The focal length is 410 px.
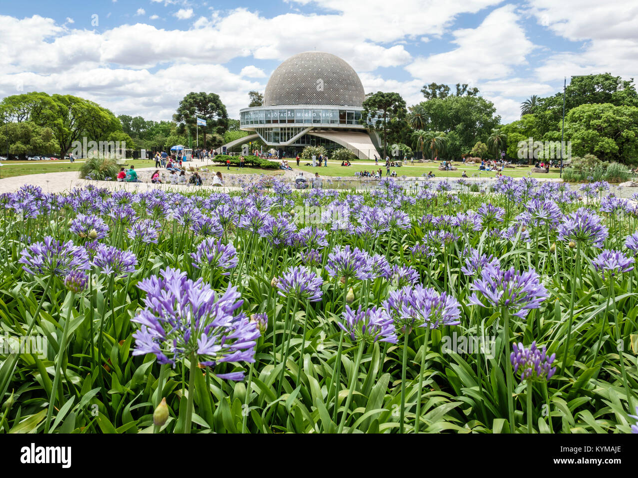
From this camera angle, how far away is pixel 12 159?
5173 centimetres

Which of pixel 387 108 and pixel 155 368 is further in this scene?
pixel 387 108

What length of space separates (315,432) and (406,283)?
3.76ft

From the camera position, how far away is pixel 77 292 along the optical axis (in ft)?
7.04

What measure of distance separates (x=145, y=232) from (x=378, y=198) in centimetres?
420

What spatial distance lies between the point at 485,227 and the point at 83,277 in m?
5.17

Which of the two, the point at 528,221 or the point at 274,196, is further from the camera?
the point at 274,196

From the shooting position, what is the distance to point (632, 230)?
593 cm

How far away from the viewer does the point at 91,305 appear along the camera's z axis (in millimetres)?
2461

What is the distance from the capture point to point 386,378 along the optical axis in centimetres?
248

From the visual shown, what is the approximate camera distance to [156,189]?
635 centimetres

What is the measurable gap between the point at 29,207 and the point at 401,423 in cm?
478

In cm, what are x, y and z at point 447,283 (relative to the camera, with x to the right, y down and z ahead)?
(137, 47, 435)

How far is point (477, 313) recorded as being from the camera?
2.79 meters

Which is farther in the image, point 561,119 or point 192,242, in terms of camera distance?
point 561,119

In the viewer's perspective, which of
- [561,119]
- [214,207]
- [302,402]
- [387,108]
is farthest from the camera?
[387,108]

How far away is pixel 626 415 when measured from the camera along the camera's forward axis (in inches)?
89.7

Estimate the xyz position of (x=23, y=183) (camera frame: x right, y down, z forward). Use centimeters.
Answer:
(-1393, -263, 1937)

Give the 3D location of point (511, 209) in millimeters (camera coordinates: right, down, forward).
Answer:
(3730, -578, 7925)

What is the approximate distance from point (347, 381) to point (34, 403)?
194cm

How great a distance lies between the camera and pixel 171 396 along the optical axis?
246 cm

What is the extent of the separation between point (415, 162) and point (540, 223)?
6775 cm

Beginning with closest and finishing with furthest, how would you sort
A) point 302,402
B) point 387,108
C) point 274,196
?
point 302,402
point 274,196
point 387,108
